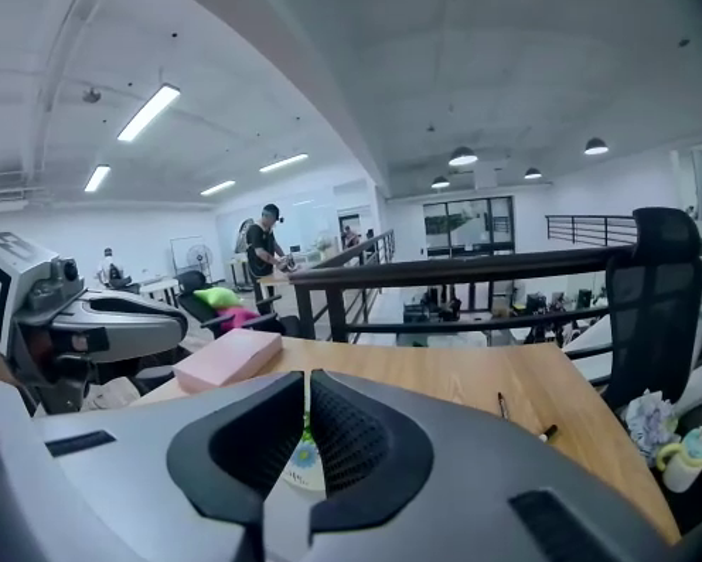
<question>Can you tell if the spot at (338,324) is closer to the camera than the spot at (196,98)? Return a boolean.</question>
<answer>true</answer>
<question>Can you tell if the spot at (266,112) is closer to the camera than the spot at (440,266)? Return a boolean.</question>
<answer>false</answer>
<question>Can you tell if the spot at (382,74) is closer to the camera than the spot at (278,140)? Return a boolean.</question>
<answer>true</answer>
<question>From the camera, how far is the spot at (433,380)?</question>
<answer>0.55 meters</answer>
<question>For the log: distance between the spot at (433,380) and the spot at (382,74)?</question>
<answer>3.95 meters</answer>
